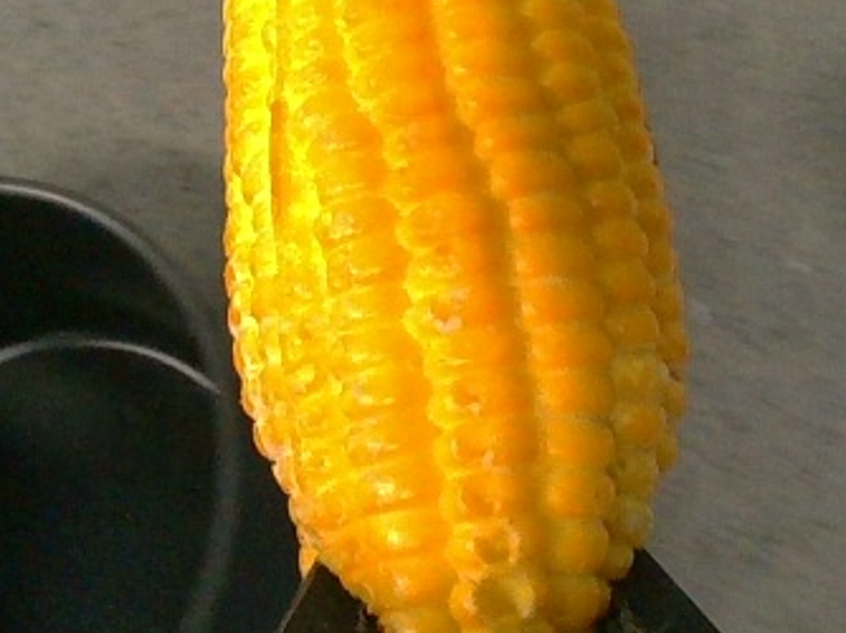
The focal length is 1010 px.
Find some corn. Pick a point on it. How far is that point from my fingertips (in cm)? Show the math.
Where the fingertips would meet: pixel (472, 532), depth ≈ 10.0 cm
Corn: pixel (457, 325), depth ≈ 8.1 cm
Forward = object depth − fingertip depth = 8.1 − 10.0 = -1.9 cm
Right of the fingertips ≈ -0.3 cm
Down from the fingertips ≈ -2.1 cm
Straight-line distance = √(forward² + right² + down²) = √((-1.9)² + (-0.3)² + (-2.1)²) = 2.8 cm
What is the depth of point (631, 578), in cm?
8.4
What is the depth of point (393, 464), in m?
0.079
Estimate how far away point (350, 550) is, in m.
0.081
